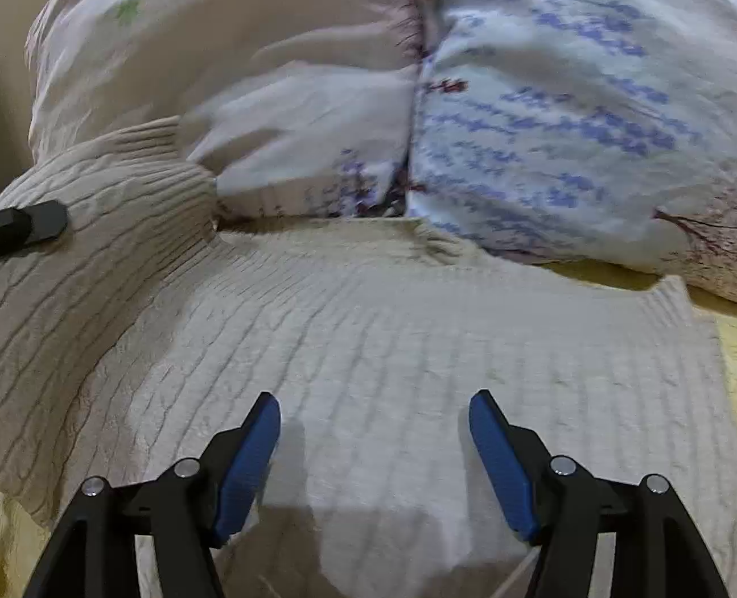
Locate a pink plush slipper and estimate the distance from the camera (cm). I can't find the pink plush slipper in this picture.
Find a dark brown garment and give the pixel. I don't see the dark brown garment anywhere in the frame.
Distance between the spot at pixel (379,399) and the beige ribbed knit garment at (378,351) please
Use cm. About 2.5cm apart.
